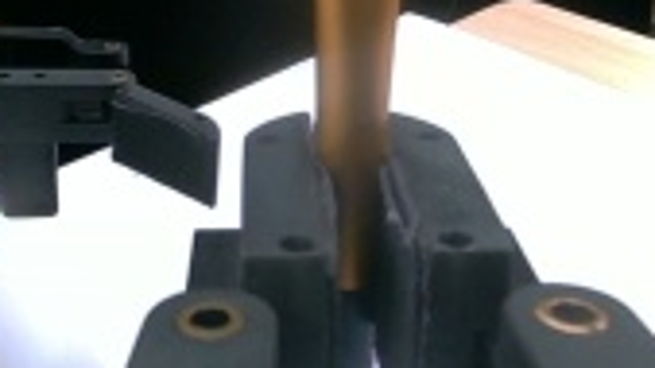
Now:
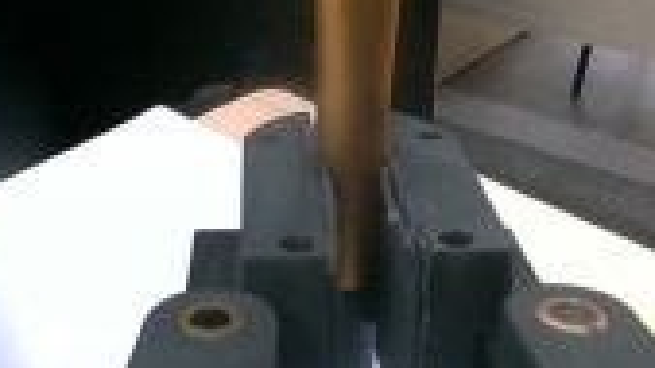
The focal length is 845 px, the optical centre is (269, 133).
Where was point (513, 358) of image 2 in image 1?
on the gripper
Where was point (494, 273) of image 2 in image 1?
on the gripper
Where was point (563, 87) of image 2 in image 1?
out of view
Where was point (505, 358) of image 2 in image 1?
on the gripper
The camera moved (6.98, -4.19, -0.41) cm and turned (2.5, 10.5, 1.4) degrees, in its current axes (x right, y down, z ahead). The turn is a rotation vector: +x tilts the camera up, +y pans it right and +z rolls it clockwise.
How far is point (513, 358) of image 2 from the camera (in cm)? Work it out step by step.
In image 1: it moves with the camera, so can't triangulate
Estimated depth ≈ 6.9 cm
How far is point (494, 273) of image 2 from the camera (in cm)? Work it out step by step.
In image 1: it moves with the camera, so can't triangulate
Estimated depth ≈ 7.6 cm
